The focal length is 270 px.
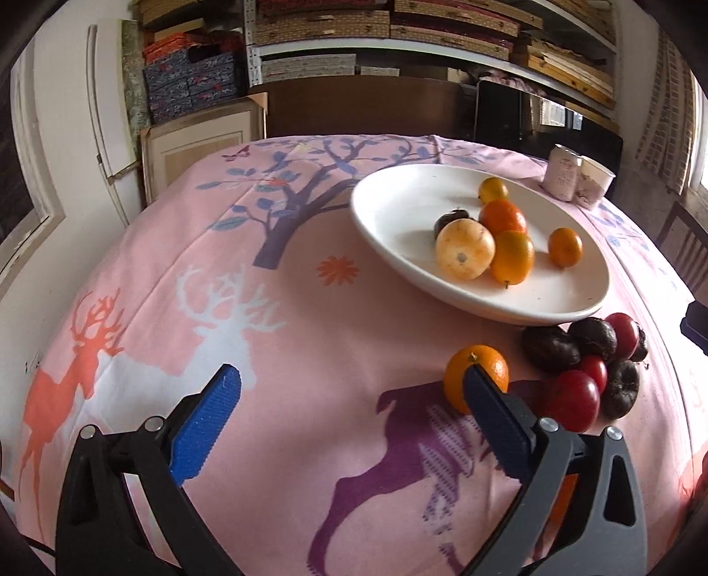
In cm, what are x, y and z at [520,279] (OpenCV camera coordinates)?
(12.3, -0.9, 17.0)

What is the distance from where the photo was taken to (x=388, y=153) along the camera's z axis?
0.415 meters

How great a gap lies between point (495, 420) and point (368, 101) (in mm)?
1145

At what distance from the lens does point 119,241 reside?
236 millimetres

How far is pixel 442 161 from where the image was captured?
1.294ft

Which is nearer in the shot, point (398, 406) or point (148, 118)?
point (398, 406)

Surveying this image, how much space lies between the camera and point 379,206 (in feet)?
0.809

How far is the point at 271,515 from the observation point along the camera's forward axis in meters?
0.092

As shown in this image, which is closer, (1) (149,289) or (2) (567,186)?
(1) (149,289)

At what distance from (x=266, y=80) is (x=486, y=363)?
125.3 centimetres

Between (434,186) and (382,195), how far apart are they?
0.086m

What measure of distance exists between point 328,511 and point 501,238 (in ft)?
0.657

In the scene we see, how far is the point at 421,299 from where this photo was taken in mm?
188

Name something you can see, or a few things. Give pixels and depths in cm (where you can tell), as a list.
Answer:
- white oval plate [398,221]: 24.7 cm
- chair [685,247]
- pale yellow fruit [465,250]: 16.5 cm

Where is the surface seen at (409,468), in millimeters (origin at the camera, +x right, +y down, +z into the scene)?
(29, 86, 110)

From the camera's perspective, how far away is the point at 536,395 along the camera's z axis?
0.131 m

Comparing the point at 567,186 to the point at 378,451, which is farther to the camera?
the point at 567,186

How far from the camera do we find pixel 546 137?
2.742 ft
